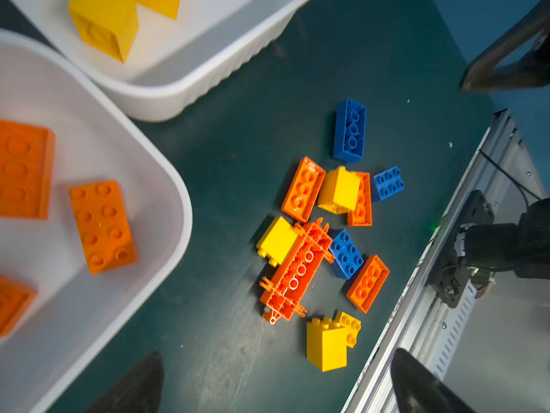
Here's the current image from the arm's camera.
direction to move the small blue brick at 352,112 to reach the orange brick at 20,145, left or right: left
To come in line with the gripper, the small yellow square plastic brick at 339,194 has to travel across the image to the left.
The small blue brick at 352,112 is the target; the vertical direction the small yellow square plastic brick at 339,194 needs to travel in the image is up.
Along the camera's depth axis, the small yellow square plastic brick at 339,194 relative to the orange brick at 20,145 is farther.
the small blue brick at 352,112 is the destination; in depth from the camera, the orange brick at 20,145 goes farther
